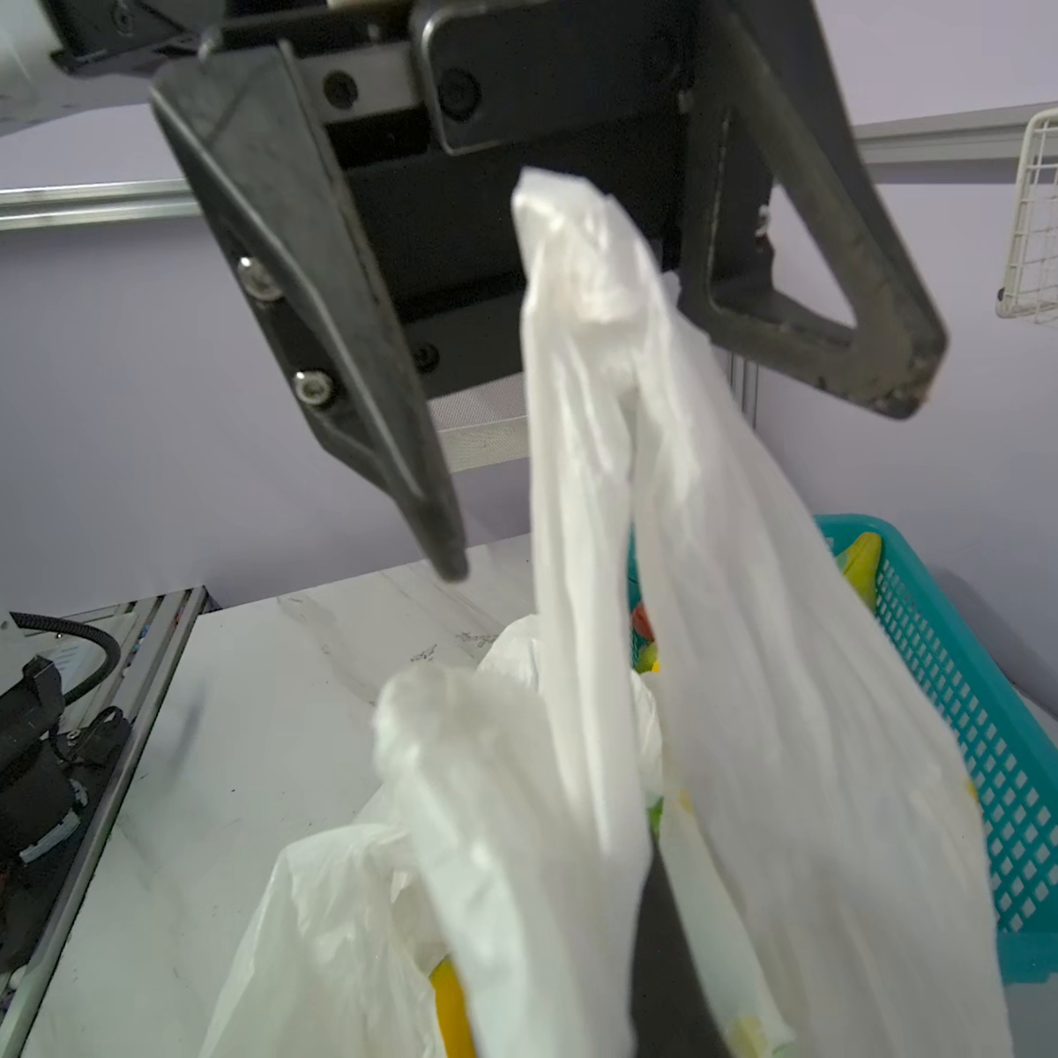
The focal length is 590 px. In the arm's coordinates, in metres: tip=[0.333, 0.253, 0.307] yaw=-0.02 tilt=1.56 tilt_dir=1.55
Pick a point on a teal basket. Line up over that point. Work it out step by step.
Teal basket: at (1046, 817)
Going straight down, the gripper lands: below the picture
Offset right in the picture ≈ 0.226 m
Offset up in the picture ≈ 0.142 m
Picture right, in the arm's axes = (cos(yaw), sin(yaw)) = (cos(-0.02), sin(-0.02)) = (1.000, -0.020)
Picture up, in the arm's axes = (-sin(yaw), cos(yaw)) = (0.020, 1.000)
Move = offset right × picture right + offset up × picture up = 0.226 × (1.000, -0.020) + 0.142 × (0.020, 1.000) = (0.229, 0.137) m
New position = tip + move = (0.333, 0.253) + (0.229, 0.137) = (0.562, 0.390) m
Distance to move = √(0.229² + 0.137²) = 0.267 m
Lined up to begin with (within 0.02 m)? 0.267 ≥ 0.02, so no
